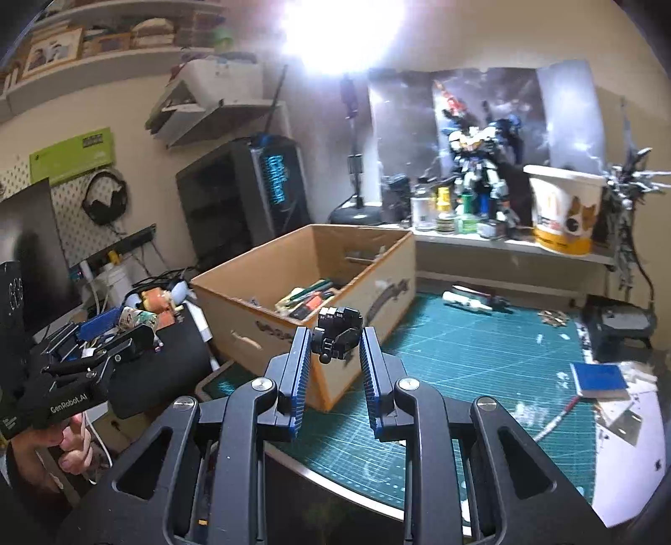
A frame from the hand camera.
**Measure the box @ (235, 289) to the white tube @ (466, 301), straight line. A rough figure will do.**
46 centimeters

**Quick one: depth of the white tube @ (466, 301)? A rough figure will do.**
47 centimeters

**For the log: distance between the green cutting mat @ (482, 356) and the surface at (409, 130)? A rough figure will do.**
50 centimeters

**What is the true 3D distance from the surface at (221, 89) to the robot model @ (482, 168)? A rough figure will do.**
68 centimeters

**Check the photo: how much farther is the robot model @ (482, 168) than the green cutting mat @ (482, 356)? A rough figure will do.**
7 centimeters

